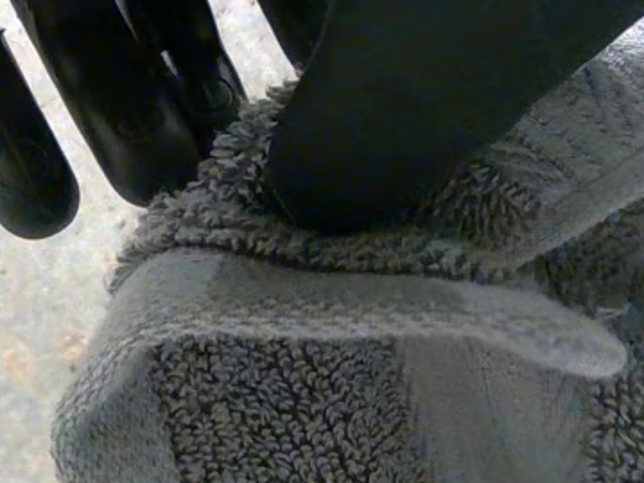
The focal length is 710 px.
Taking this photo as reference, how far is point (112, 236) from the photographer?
2.377ft

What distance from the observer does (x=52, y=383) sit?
689 mm

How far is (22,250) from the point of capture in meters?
0.701

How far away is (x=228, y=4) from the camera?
2.604 feet

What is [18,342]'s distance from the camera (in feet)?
2.256

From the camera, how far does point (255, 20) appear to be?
2.620ft
